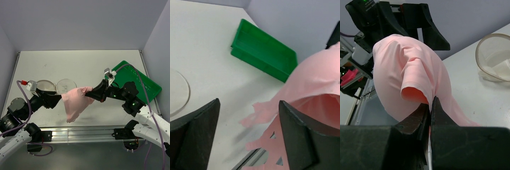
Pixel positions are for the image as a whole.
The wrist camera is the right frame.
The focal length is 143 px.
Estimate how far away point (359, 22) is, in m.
0.31
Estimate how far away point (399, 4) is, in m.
0.28
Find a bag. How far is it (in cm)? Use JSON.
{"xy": [503, 57], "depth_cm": 50.6}
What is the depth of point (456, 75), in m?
0.65
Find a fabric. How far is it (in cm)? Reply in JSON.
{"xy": [409, 65], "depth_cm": 13.3}
